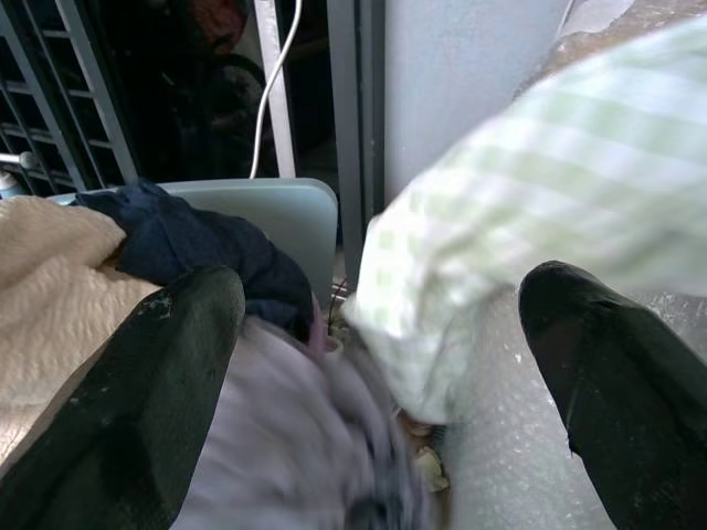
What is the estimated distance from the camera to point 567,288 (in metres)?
0.088

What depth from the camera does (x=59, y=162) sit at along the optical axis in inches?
46.84

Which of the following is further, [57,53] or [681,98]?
[57,53]

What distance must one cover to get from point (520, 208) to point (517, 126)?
0.129 ft

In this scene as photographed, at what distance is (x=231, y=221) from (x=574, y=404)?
35.7cm

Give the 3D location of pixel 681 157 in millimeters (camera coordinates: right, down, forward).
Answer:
(129, -43, 179)

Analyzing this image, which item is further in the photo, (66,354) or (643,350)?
(66,354)

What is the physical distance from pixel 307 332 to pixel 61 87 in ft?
3.422

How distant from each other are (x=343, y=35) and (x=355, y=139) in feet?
0.587

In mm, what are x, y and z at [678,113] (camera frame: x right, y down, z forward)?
(127, -60, 177)

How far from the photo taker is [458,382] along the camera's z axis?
13.34 inches

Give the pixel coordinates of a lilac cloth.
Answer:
[293,443]

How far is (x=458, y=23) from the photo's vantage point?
2.373 feet

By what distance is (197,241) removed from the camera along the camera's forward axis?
351 millimetres

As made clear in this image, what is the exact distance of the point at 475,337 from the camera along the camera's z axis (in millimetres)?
302

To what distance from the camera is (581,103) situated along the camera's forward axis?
0.196 m

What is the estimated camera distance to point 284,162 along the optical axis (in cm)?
109.7

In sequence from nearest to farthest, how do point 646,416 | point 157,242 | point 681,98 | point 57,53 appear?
1. point 646,416
2. point 681,98
3. point 157,242
4. point 57,53
